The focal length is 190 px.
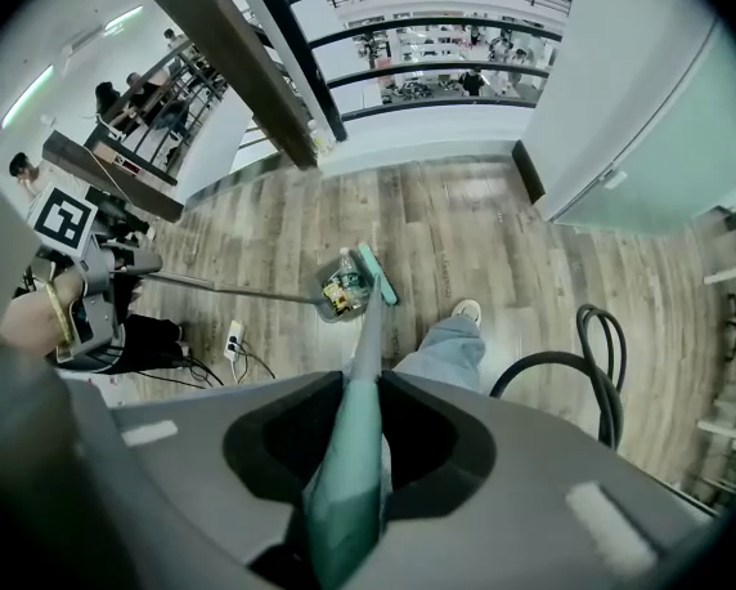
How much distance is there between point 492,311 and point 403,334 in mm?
355

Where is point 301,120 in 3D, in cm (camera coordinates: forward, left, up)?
(66.3, 30.0, 78.9)

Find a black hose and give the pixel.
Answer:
(600, 366)

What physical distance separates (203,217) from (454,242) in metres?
1.68

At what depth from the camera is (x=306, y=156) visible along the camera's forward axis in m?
0.85

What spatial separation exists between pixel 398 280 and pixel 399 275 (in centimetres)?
2.2

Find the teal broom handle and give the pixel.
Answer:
[346, 464]

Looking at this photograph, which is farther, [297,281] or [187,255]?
[187,255]

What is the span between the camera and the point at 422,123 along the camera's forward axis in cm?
73.5

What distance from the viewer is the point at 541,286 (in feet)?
2.10

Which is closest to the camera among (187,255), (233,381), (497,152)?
(497,152)

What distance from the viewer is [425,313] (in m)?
0.73

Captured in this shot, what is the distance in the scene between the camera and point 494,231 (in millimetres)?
708

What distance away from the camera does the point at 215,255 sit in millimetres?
1034

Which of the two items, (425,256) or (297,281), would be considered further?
(297,281)

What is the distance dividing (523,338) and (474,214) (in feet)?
1.77

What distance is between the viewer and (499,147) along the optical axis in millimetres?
694

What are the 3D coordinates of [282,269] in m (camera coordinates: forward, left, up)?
(0.898, 0.418, 0.119)

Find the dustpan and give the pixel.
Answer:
(339, 287)

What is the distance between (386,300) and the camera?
27.17 inches
